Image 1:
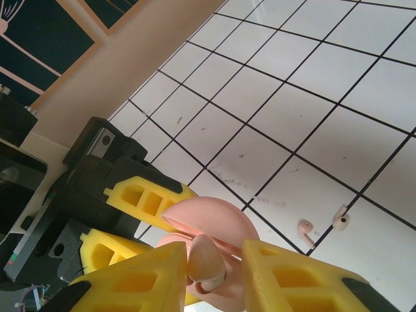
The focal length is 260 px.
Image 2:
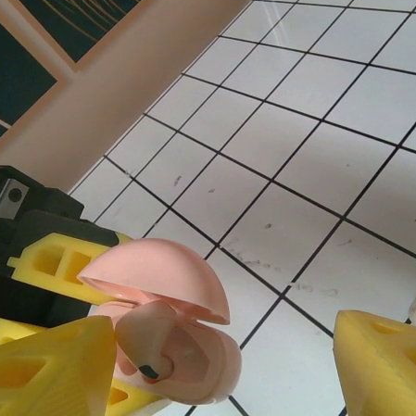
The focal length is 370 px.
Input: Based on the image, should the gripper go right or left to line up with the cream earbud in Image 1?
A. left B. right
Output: B. right
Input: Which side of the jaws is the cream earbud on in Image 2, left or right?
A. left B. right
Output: A. left
